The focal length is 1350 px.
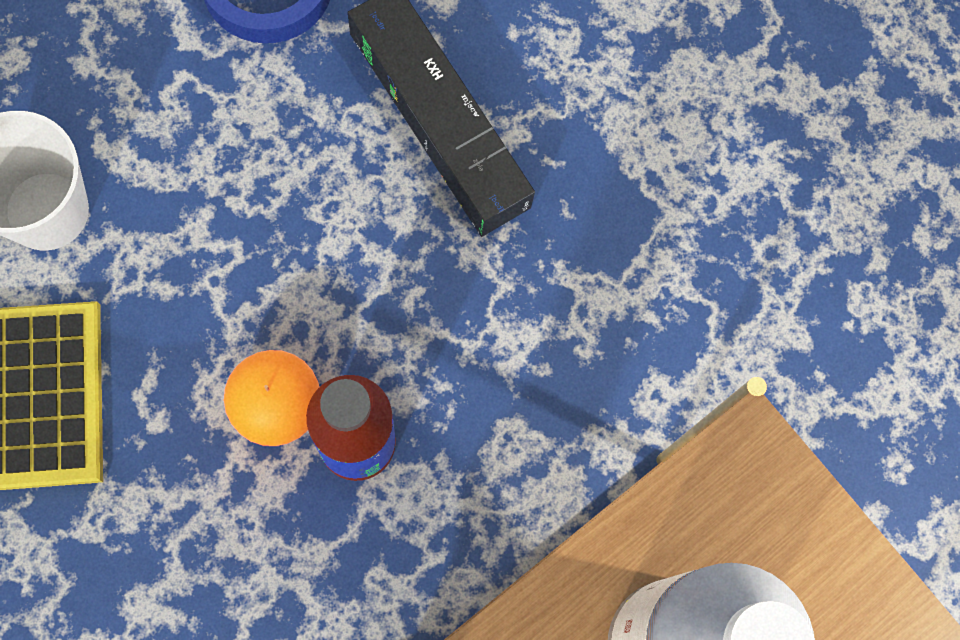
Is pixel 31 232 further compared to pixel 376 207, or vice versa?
pixel 376 207

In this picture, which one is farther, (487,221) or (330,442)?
(487,221)

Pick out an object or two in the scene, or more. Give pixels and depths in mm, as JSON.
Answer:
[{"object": "box", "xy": [441, 112], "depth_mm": 991}, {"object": "cup", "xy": [39, 183], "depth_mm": 1003}]

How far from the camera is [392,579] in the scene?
0.949 meters

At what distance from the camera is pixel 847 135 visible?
3.424ft

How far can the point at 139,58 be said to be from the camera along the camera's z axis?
1.034 metres

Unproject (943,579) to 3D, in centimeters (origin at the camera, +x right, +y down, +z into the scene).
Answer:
(33.1, 18.6, 96.5)

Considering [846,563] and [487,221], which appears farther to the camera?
[487,221]

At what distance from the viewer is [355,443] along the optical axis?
0.844m

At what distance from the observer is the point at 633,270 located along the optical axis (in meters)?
1.010

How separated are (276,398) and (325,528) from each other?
107 mm

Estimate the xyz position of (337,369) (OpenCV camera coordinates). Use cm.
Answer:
(-10.4, 3.6, 98.3)

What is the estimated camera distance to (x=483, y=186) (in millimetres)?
979

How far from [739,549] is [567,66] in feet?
1.587

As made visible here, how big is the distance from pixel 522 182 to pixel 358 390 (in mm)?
240

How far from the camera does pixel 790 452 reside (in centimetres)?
69.7

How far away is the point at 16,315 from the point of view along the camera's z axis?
3.178ft

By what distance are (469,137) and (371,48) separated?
10.1 centimetres
